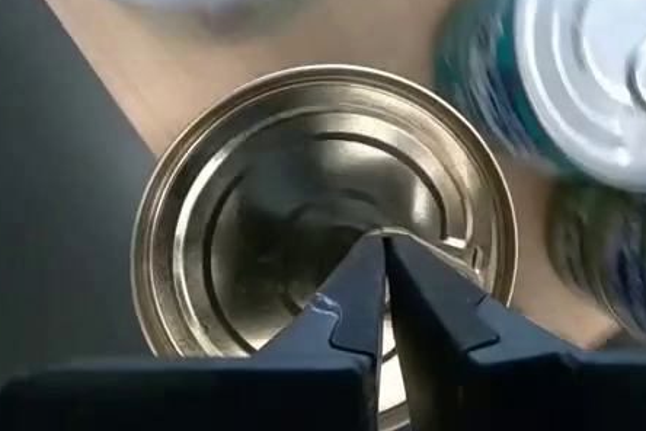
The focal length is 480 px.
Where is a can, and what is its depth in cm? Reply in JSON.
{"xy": [332, 155], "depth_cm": 12.3}
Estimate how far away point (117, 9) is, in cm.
17.4
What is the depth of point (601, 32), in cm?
14.0
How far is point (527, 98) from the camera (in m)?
0.139
